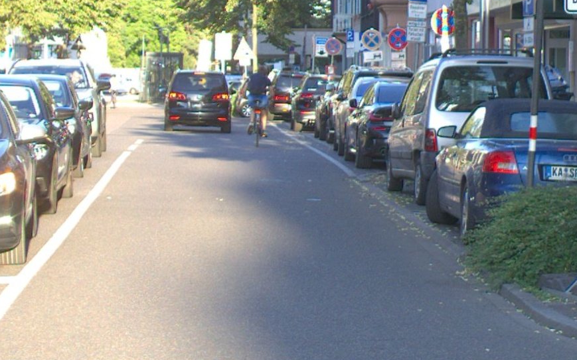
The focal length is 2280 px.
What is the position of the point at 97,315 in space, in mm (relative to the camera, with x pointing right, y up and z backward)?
(-1165, -826, -13996)

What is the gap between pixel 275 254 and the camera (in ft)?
61.3

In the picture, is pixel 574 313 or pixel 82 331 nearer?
pixel 82 331

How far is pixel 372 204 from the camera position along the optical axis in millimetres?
25298

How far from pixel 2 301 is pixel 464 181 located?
9.41 m

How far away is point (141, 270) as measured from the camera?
17033mm

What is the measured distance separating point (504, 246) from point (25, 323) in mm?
5694

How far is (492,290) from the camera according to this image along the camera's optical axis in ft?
53.2

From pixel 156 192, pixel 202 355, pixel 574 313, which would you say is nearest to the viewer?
pixel 202 355

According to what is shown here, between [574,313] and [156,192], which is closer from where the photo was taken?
[574,313]

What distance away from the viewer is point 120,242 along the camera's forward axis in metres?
19.6

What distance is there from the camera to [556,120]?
842 inches

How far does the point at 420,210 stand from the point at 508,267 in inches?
297

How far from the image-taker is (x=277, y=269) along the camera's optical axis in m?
17.4

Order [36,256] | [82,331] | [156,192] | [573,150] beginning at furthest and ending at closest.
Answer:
[156,192], [573,150], [36,256], [82,331]

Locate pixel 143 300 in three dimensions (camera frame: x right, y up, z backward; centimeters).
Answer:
(-95, -78, -1499)

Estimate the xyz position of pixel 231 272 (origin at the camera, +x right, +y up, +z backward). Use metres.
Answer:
(-0.43, -0.69, -17.21)

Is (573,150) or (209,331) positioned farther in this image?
(573,150)

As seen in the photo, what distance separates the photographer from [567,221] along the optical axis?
55.3 feet

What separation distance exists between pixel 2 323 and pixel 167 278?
3.24 meters

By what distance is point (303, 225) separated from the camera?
2195cm

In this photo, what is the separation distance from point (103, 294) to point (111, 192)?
11.0 metres

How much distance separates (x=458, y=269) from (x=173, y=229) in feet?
14.2
